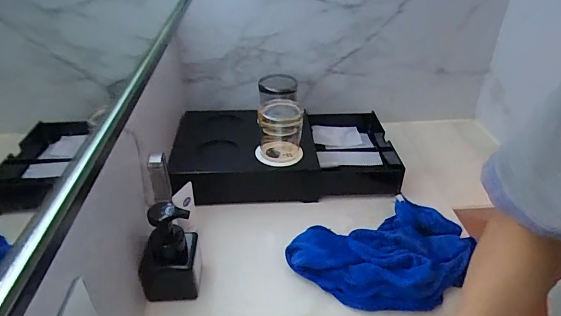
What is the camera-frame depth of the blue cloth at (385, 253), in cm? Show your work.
Edges: (285, 250), (474, 250)
Real size across the line of sight ≈ 27.8 cm
Apparent size = 474 − 285 = 189 px
Focal length ≈ 380 px
Distance from the camera = focal length × real size ÷ apparent size = 380 × 27.8 ÷ 189 = 55.9 cm
